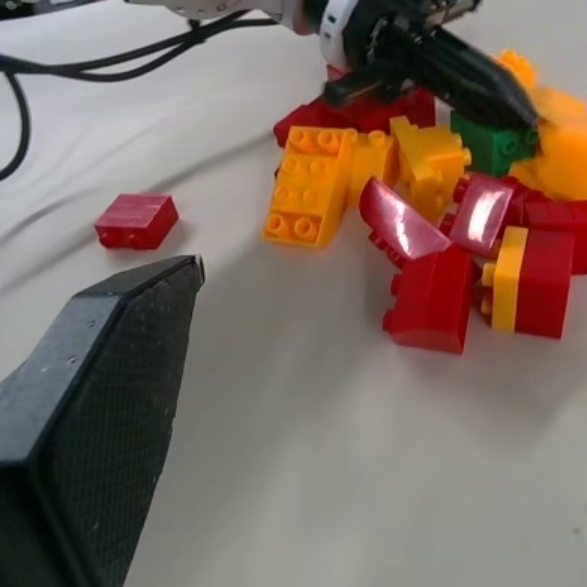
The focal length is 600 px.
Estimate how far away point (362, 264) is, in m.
0.278
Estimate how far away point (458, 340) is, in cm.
22.2
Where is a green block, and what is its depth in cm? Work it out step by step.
Pixel: (496, 140)
Edge pixels: (461, 140), (530, 157)
Span in the image = √((530 − 461)² + (157 − 140)²) = 71 px
Physical span ≈ 3.5 cm
Distance = focal length × physical span / span in the image = 600 × 3.5 / 71 = 29.6 cm
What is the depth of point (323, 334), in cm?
24.9
